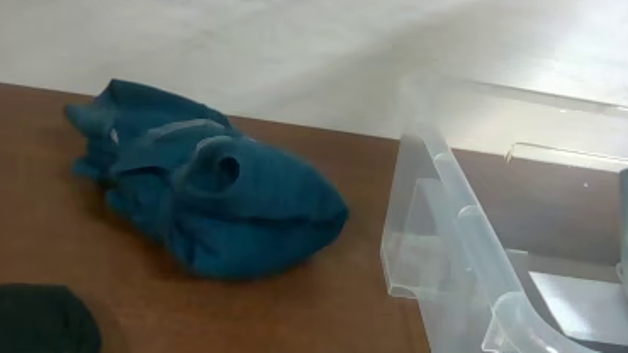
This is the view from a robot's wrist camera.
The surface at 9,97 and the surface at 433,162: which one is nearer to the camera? the surface at 433,162
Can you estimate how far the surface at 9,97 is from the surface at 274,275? 38.1 centimetres
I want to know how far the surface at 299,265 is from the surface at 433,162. 15.9 centimetres
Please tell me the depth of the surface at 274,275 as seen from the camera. 39.2 centimetres
